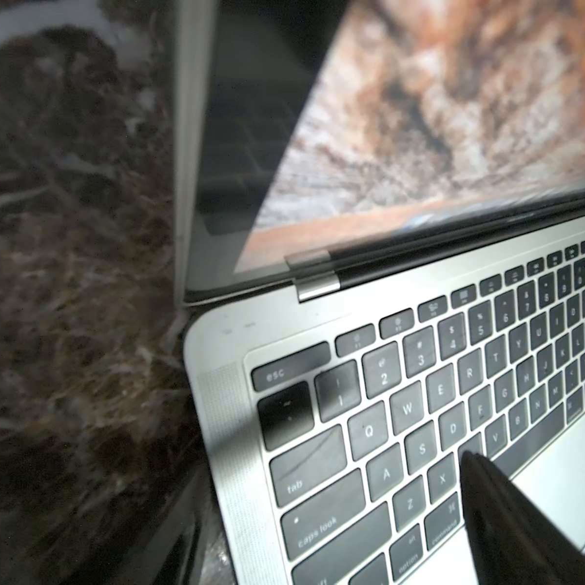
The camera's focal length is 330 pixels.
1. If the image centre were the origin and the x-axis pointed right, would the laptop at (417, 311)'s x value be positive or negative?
positive
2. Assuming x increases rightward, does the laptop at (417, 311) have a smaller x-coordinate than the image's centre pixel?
no
